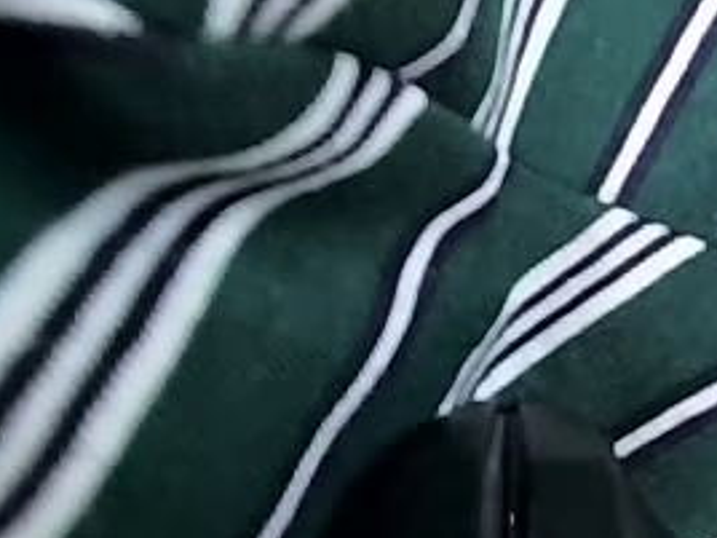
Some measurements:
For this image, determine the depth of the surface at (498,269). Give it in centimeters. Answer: The camera is 10 cm from the surface at (498,269).
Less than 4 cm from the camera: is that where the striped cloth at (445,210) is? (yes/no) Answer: no
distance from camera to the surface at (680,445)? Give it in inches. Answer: 4 in, roughly.
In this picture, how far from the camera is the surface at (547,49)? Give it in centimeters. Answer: Somewhere near 11 cm.
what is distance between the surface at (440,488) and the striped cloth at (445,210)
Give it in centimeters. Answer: I'd say 4 cm.
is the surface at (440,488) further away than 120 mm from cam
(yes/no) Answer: no
